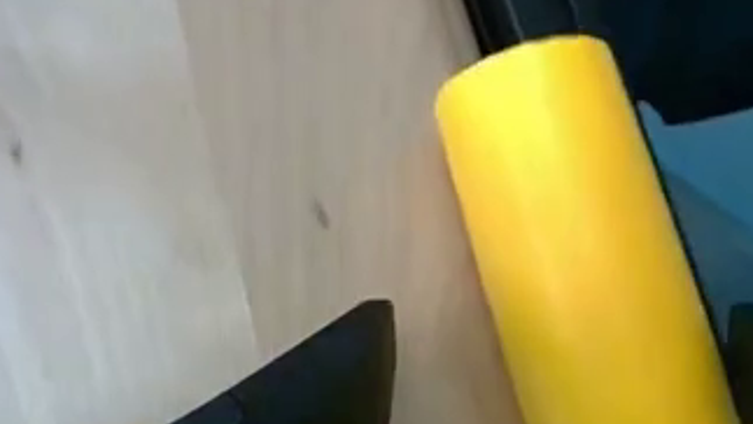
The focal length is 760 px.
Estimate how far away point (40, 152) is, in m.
0.113
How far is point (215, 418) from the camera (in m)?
0.069
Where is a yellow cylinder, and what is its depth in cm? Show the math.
Location: (583, 264)
Edge pixels: (485, 287), (675, 229)
Span in the image = √((675 − 485)² + (287 − 229)²) = 199 px
Actual span ≈ 2.9 cm
Distance from the camera = focal length × actual span / span in the image = 760 × 2.9 / 199 = 11.1 cm
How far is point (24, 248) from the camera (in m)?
0.109
